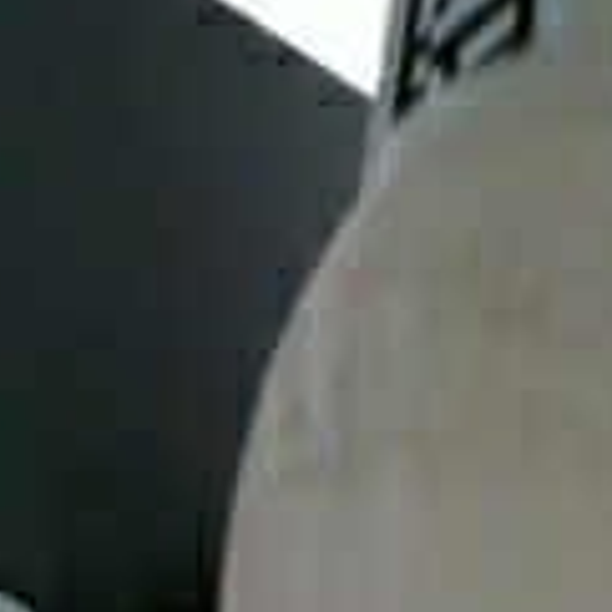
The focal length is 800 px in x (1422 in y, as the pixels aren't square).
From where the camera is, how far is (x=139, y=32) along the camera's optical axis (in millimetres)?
245

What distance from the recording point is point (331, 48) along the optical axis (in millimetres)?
193

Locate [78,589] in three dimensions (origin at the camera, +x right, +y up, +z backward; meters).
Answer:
(-0.113, -0.080, -0.419)

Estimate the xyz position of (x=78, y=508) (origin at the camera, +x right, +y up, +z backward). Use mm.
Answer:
(-103, -52, -382)

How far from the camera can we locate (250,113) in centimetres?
25.0

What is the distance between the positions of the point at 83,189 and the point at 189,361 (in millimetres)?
55

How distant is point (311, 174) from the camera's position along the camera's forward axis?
0.26 meters

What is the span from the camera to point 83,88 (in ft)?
0.85

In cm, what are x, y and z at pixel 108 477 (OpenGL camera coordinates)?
(-8.5, -4.3, -36.3)

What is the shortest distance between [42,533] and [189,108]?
0.640ft

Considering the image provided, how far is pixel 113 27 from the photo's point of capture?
24.6 centimetres

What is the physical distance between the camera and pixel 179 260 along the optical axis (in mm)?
287

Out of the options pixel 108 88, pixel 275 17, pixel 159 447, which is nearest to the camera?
pixel 275 17

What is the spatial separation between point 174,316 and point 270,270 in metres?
0.04

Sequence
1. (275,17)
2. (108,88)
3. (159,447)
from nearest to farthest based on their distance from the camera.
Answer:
(275,17)
(108,88)
(159,447)

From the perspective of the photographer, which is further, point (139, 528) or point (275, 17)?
point (139, 528)

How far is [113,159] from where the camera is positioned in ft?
0.89

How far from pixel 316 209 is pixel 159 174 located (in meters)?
0.05

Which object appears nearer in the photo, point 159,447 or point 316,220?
point 316,220

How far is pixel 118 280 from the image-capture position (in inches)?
11.80

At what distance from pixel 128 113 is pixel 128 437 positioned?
0.11 m

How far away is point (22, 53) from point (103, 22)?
0.03 metres
